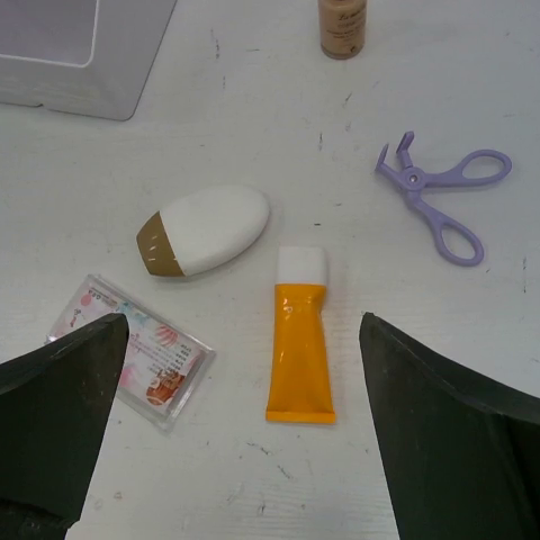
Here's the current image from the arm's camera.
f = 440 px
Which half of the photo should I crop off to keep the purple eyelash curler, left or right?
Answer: Left
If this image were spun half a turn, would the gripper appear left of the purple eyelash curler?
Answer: No
